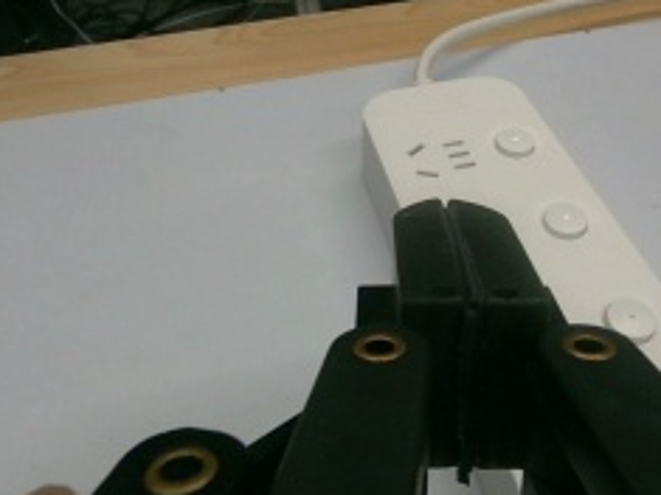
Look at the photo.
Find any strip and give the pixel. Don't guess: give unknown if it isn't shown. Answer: (572,217)
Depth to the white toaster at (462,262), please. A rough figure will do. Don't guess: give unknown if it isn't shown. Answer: unknown
